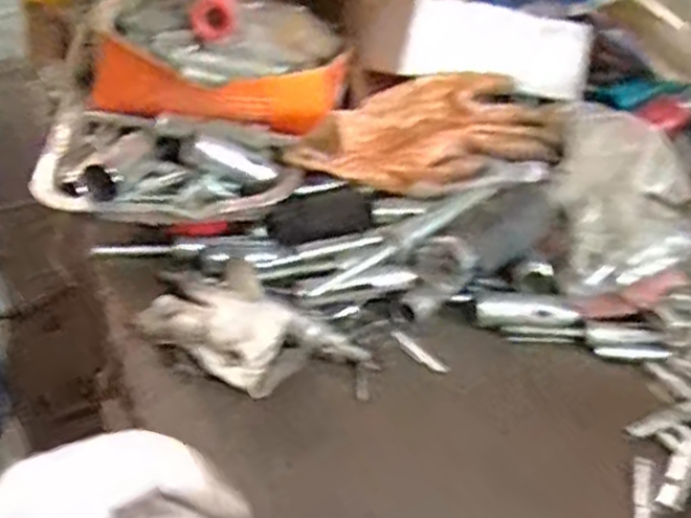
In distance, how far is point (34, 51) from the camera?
2.336 feet

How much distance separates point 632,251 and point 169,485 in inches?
14.58

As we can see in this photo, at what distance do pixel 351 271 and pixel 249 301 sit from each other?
7.4 cm

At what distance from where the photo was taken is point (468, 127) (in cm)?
61.3

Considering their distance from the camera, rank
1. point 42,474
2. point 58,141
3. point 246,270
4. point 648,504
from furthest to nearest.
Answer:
point 58,141 → point 246,270 → point 648,504 → point 42,474

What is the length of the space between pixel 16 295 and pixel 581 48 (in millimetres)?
1055

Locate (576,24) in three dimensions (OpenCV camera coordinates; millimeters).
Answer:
(192, -196, 673)

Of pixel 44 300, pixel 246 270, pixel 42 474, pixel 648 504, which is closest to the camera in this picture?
pixel 42 474

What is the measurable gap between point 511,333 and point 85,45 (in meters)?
0.41

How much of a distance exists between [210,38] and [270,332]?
25.1cm

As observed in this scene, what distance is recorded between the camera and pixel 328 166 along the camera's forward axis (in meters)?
0.58

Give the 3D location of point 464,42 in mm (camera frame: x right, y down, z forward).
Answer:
(95, -174, 645)

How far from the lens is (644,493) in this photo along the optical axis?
452 millimetres

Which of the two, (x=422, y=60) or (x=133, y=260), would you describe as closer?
(x=133, y=260)

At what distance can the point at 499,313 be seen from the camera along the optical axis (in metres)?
0.55

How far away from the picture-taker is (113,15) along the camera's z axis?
642 millimetres

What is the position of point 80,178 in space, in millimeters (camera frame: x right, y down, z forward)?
(-180, -55, 538)

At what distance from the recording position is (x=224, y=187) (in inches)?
22.04

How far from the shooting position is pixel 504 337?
554mm

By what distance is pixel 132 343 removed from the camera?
49.7 centimetres

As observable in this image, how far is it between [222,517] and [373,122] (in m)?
0.34

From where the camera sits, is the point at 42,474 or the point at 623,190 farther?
the point at 623,190

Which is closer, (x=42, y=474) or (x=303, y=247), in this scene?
(x=42, y=474)
